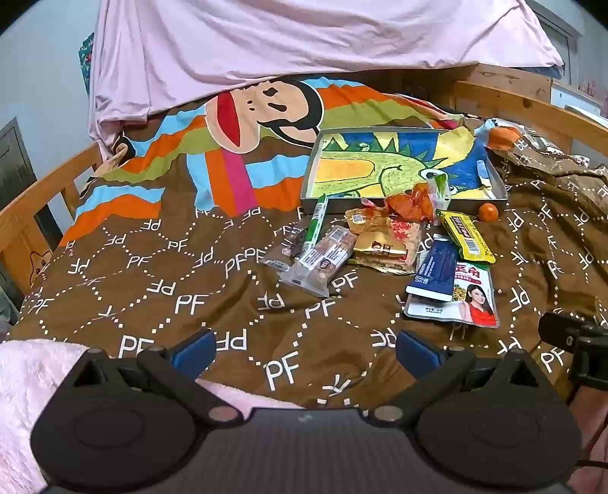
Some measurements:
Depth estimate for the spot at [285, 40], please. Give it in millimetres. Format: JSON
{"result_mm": 602}

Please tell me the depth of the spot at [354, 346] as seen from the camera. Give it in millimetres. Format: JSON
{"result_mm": 225}

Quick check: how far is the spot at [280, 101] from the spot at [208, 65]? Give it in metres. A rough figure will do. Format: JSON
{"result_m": 0.28}

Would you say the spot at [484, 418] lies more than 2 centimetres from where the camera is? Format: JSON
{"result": true}

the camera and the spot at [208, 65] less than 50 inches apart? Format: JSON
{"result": true}

